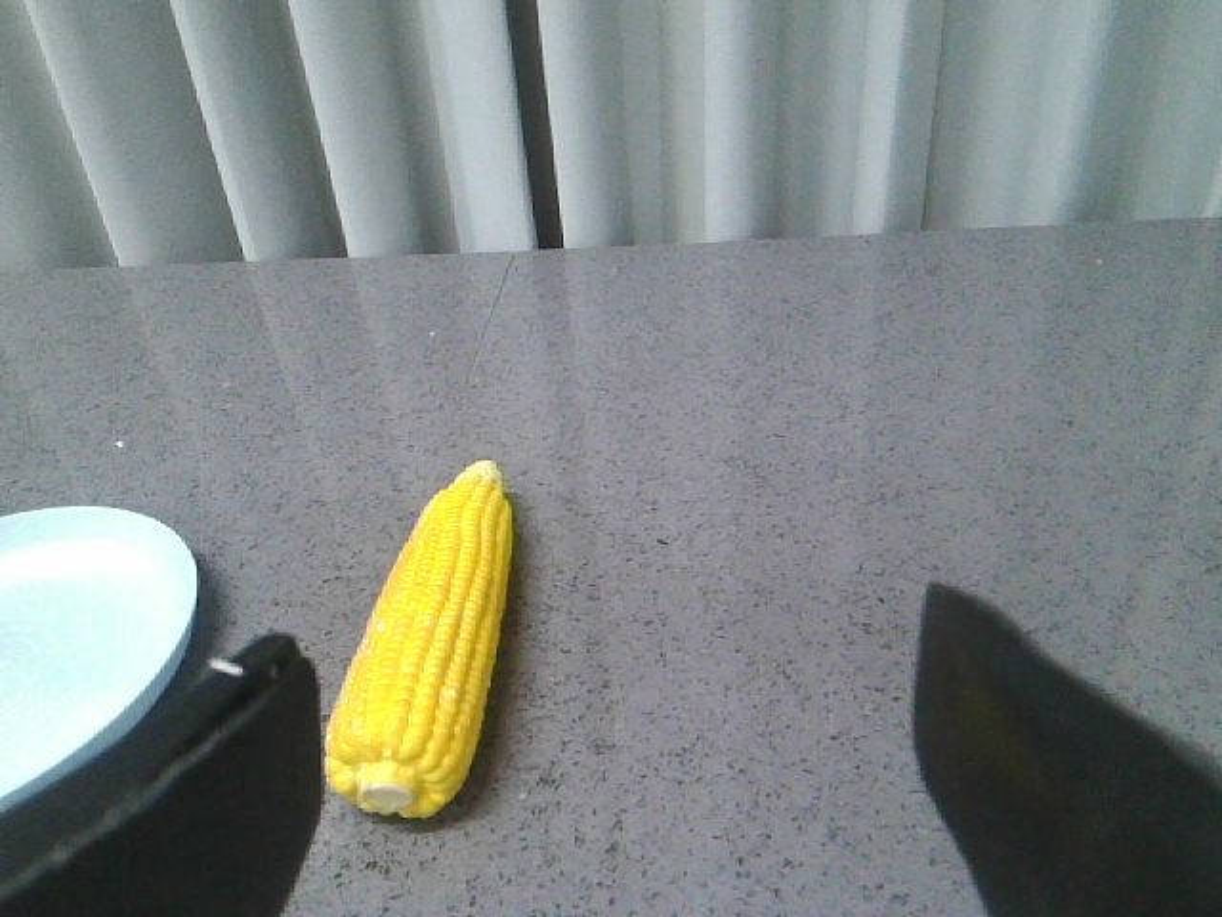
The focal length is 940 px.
<question>Edge to edge, how wide is the corn?</question>
<answer>1.9 inches</answer>
<question>need distance the corn at (409, 707) to the plate at (100, 581)</question>
<answer>8.4 inches</answer>
<question>Quick one: the plate or the corn, which is farther out from the camera?</question>
<answer>the plate</answer>
